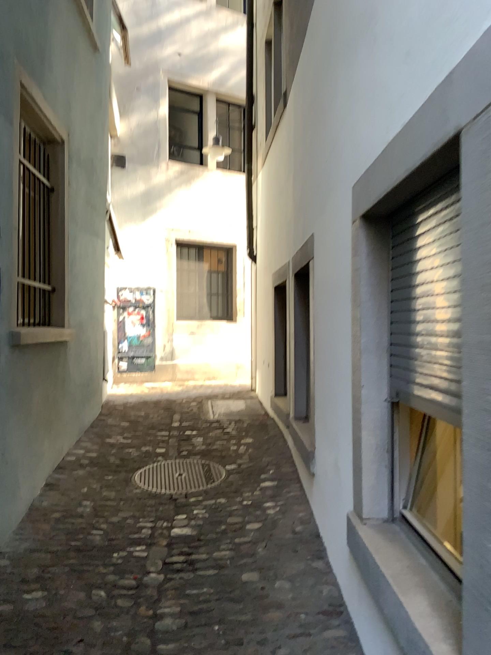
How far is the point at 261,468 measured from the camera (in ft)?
13.6

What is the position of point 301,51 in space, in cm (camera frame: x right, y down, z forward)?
(40, -198, 393)

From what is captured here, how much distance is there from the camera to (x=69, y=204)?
4.61m

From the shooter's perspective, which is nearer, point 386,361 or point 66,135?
point 386,361

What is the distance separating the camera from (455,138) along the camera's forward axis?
118cm

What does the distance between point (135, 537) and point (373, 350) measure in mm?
1776

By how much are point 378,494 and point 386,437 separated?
0.22 m

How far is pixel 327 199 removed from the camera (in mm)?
2684

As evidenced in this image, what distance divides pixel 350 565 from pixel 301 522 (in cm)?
98

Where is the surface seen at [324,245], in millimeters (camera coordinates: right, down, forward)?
(397, -406, 2762)

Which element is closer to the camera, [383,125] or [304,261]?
[383,125]

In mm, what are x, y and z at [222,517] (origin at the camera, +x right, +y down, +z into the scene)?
(-145, 1150, 3273)

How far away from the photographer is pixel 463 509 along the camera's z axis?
1122 millimetres

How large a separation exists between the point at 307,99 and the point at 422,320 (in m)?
2.55

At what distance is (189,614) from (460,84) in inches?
86.8

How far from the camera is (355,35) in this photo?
212 cm

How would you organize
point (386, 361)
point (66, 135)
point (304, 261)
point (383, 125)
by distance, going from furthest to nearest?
1. point (66, 135)
2. point (304, 261)
3. point (386, 361)
4. point (383, 125)

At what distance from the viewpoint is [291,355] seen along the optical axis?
14.3 ft

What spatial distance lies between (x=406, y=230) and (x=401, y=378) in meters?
0.51

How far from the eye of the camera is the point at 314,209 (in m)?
3.32

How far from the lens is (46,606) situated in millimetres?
2344

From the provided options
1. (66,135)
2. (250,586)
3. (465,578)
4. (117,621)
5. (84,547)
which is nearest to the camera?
(465,578)

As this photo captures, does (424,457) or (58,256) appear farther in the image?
(58,256)
